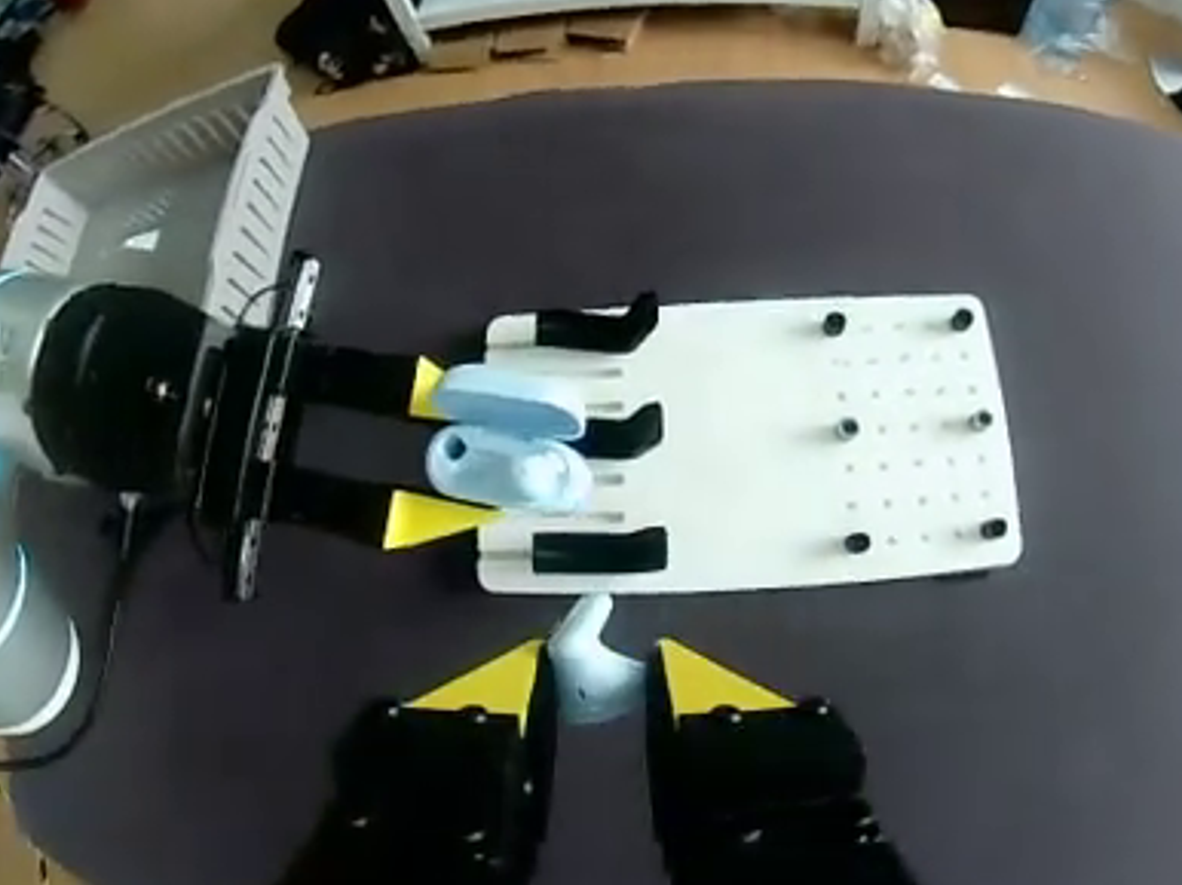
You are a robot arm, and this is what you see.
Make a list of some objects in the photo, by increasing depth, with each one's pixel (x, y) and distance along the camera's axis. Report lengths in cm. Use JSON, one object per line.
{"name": "white pegboard", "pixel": [822, 439], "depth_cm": 33.3}
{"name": "white plastic basket", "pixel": [191, 200], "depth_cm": 46.6}
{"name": "cardboard box", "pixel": [531, 38], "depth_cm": 139.7}

